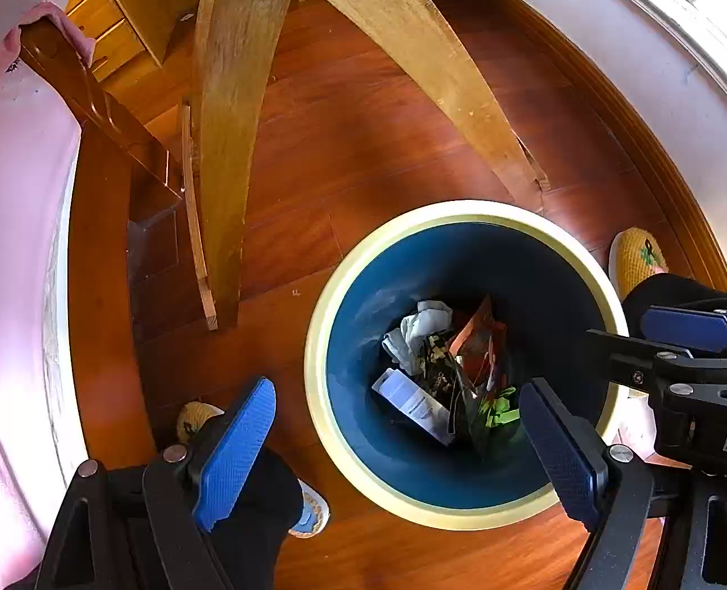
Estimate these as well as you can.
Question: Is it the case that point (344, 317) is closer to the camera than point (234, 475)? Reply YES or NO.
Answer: NO.

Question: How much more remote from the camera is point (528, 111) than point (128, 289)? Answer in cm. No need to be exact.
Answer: 17

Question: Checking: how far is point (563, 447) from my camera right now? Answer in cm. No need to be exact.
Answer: 8

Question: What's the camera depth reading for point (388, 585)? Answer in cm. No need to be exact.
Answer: 38

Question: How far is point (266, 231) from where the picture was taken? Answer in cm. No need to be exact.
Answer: 55

